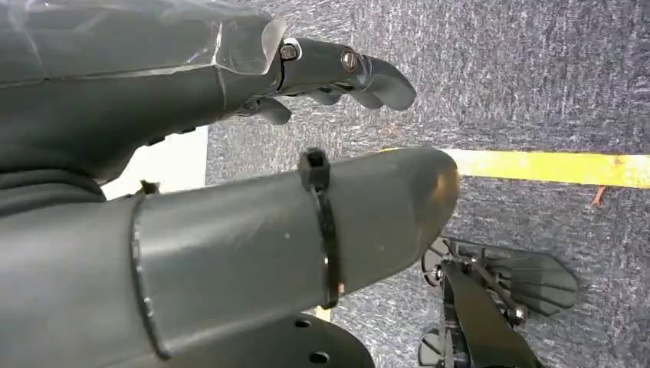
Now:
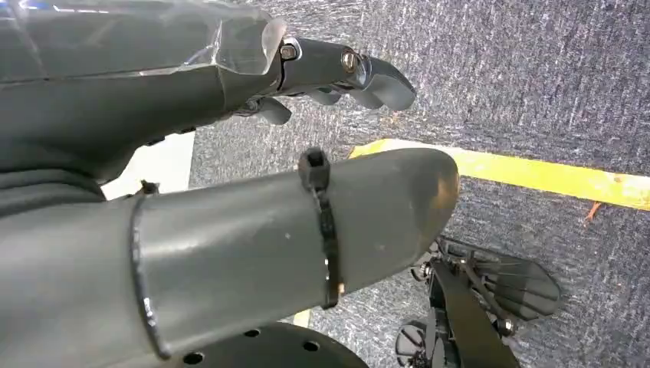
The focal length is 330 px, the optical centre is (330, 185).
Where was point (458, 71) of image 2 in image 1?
[448, 76]
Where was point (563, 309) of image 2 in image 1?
[584, 300]
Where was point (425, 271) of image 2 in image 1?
[437, 274]
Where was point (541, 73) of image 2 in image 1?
[527, 68]
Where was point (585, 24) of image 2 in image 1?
[563, 16]
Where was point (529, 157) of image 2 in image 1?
[527, 150]
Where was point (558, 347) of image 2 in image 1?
[585, 342]
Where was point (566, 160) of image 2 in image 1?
[564, 148]
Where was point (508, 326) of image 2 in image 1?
[519, 314]
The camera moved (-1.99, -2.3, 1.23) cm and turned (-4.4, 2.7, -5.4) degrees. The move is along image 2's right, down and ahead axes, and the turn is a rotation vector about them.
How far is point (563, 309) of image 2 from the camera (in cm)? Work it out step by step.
Match in image 1: (584, 300)
Lens distortion: small
Without the rotation = (584, 300) rotated by (4.4, -2.7, 5.4) degrees = (544, 290)
Disparity in x = 544 - 563 = -19 px
Pixels from centre = 544 - 330 = 214 px
Depth = (focal length * move right - pixels from centre * move ahead) / disparity = (330 * (-1.99) - 214 * 1.23) / (-19) = (-656.7 - 263.22) / (-19) = -919.92 / (-19) = 48.4 cm
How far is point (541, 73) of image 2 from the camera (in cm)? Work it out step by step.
Match in image 1: (527, 68)
Lens distortion: small
Without the rotation = (527, 68) rotated by (4.4, -2.7, 5.4) degrees = (523, 61)
Disparity in x = 523 - 541 = -18 px
Pixels from centre = 523 - 330 = 193 px
Depth = (focal length * move right - pixels from centre * move ahead) / disparity = (330 * (-1.99) - 193 * 1.23) / (-18) = (-656.7 - 237.39) / (-18) = -894.09 / (-18) = 49.7 cm
